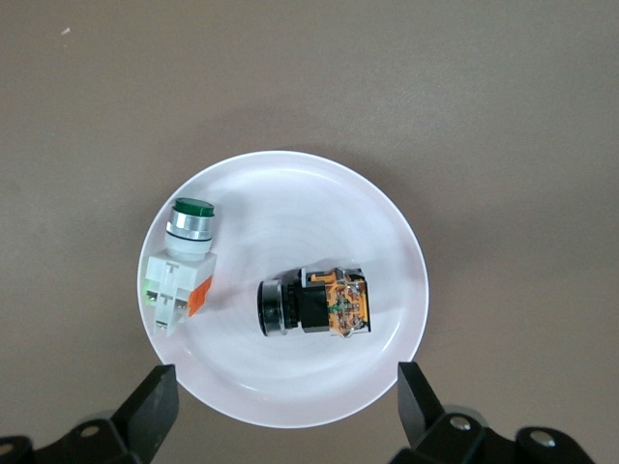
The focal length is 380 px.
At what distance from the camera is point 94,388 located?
27.8 centimetres

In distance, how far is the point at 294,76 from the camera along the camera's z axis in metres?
0.226

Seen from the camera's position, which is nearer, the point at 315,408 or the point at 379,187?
the point at 379,187

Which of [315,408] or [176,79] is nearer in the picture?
[176,79]

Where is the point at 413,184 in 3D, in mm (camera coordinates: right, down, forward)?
(64, -31, 235)

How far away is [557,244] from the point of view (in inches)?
9.28

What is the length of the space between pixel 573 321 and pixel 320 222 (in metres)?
0.179

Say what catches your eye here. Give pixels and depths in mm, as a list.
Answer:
- plate (291, 194): 236 mm
- switch (314, 304): 224 mm

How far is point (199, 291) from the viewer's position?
234 mm

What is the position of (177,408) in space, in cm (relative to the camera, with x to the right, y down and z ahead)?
(-5.4, 7.1, 15.0)

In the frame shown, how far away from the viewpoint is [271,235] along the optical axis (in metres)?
0.245

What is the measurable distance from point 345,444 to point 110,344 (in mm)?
187

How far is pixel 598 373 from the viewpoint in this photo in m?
0.251

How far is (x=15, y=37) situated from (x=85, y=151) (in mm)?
78

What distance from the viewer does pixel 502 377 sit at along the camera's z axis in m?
0.256

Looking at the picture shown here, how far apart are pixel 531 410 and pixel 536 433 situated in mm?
202

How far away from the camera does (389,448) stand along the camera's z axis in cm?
27.3

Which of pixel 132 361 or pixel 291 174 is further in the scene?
pixel 132 361
